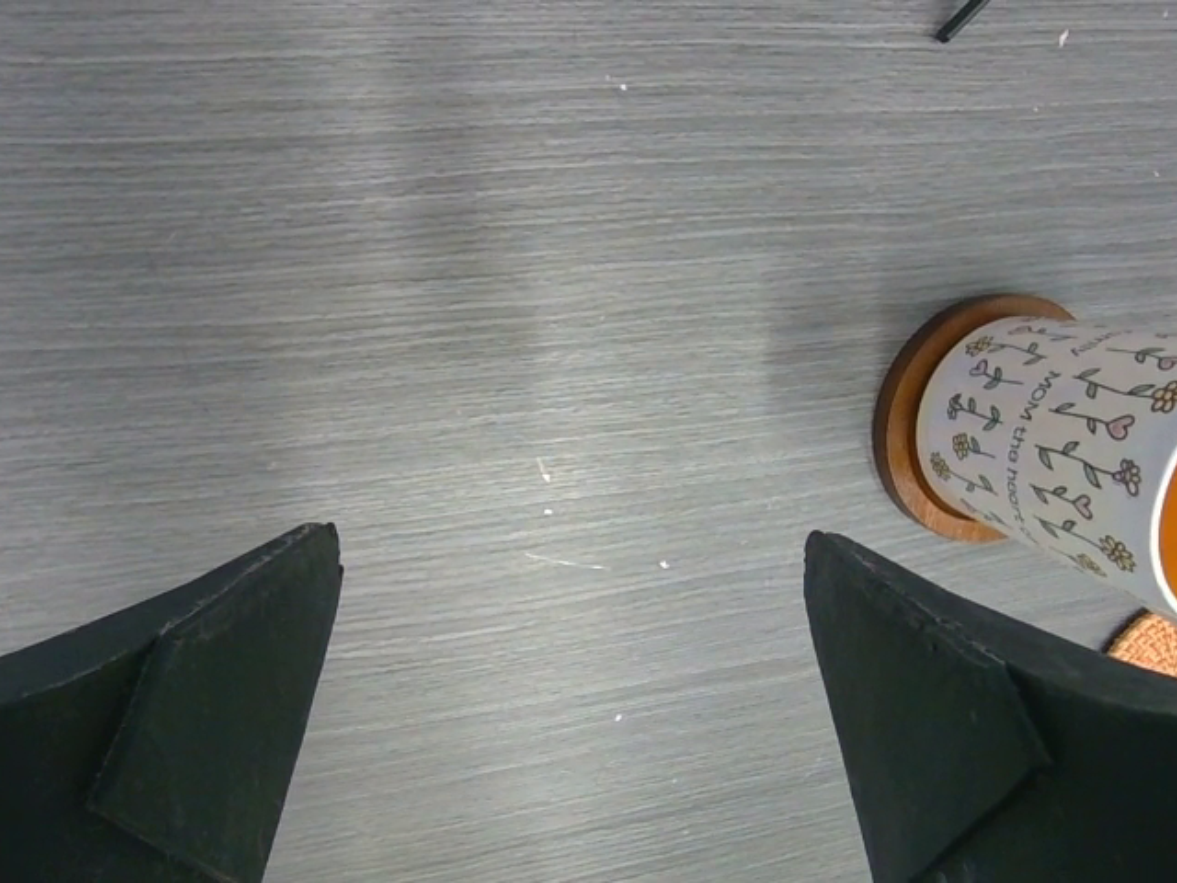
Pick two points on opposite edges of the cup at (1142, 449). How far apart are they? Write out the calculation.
Actual size: about 8.1 cm
Endpoints: (1126, 589), (1156, 336)
Size in the image = sqrt((1156 - 1126)^2 + (589 - 336)^2) = 255 px
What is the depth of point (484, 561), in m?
0.319
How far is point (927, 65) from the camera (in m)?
0.308
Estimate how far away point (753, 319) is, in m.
0.318
